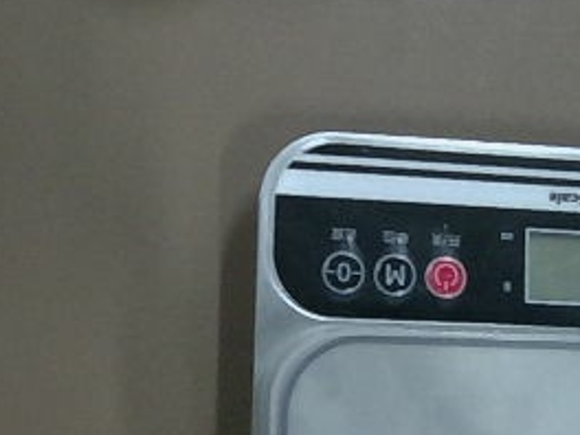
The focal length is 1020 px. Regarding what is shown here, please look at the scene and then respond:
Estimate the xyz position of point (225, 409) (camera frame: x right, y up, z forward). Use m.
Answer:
(-0.019, -0.055, 0.291)

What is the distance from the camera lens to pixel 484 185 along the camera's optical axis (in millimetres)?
287

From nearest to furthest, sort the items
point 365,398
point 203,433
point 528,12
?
point 365,398 → point 203,433 → point 528,12

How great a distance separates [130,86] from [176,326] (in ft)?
0.230

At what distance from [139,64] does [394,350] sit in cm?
11.1

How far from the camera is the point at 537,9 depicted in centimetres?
31.9

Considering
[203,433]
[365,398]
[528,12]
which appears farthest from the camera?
[528,12]

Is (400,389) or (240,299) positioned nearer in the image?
(400,389)

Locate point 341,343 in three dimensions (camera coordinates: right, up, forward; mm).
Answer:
(13, -33, 261)

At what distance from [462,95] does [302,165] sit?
63 millimetres

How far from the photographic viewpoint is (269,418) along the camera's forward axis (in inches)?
10.10

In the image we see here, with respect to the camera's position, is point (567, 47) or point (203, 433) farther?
point (567, 47)

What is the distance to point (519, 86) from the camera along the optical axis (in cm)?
31.5

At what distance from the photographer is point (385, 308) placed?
278 mm

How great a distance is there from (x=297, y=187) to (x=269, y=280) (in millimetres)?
26

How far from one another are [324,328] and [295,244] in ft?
0.079

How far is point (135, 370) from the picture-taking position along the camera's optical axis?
28.9 cm

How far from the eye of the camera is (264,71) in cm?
30.4

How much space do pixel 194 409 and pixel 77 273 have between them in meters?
0.051

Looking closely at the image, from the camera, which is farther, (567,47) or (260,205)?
(567,47)

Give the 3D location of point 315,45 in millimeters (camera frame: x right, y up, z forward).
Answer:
(8, 51, 307)

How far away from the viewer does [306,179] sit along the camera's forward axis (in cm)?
28.0

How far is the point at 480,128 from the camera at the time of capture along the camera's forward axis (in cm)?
31.2
